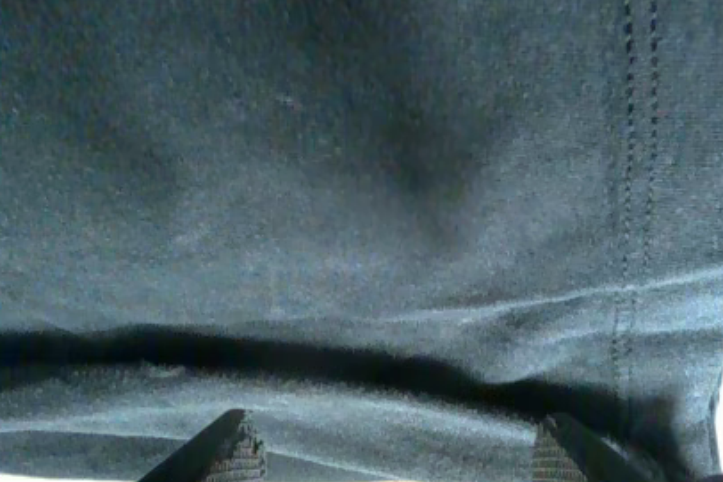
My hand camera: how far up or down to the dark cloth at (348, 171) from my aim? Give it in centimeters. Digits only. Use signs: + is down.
-3.7
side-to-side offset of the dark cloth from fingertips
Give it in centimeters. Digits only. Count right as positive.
-0.9
